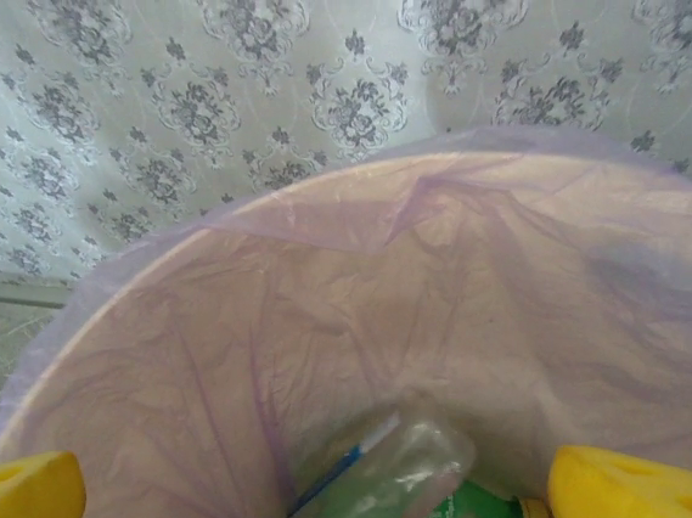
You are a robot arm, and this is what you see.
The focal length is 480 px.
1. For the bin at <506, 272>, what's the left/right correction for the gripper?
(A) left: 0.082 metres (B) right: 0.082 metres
B
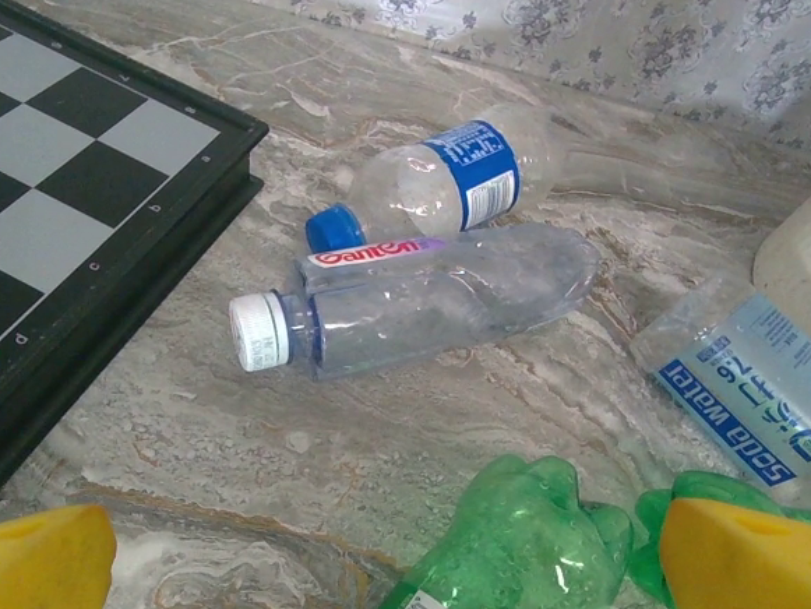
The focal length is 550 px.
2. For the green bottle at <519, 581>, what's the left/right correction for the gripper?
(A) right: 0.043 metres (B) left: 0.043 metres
A
